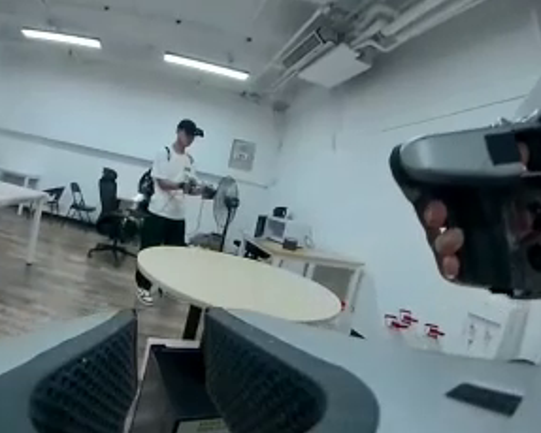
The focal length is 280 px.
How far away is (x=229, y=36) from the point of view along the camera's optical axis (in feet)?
13.190

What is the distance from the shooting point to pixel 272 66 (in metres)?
4.402

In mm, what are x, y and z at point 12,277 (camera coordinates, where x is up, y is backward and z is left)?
(-712, -1967, 2355)

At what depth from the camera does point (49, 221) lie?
173.11 inches

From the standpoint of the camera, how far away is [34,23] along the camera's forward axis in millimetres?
3159

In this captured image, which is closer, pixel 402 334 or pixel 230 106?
pixel 402 334

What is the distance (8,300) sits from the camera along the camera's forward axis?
1.632 meters

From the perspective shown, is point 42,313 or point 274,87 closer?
point 42,313

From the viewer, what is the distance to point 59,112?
14.285 ft

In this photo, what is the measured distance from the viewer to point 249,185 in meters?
6.225

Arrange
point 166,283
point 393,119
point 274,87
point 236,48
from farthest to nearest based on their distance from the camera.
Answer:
point 274,87, point 236,48, point 393,119, point 166,283

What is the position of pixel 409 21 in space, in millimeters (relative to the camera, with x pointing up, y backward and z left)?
(1661, -2282, -1393)

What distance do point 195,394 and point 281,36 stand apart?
14.980ft

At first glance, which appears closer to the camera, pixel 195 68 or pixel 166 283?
pixel 166 283

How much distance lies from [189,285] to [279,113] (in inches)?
227.37

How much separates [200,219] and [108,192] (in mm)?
2670

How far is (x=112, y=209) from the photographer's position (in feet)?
11.574

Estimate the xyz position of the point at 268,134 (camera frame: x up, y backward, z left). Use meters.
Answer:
(1.797, -6.242, -0.009)

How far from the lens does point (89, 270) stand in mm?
2973

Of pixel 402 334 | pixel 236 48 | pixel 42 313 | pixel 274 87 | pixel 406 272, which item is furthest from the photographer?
pixel 274 87

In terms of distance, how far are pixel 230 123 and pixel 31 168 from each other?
444.6 centimetres

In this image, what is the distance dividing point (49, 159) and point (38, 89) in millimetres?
1558

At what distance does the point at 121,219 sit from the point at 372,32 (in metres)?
3.855
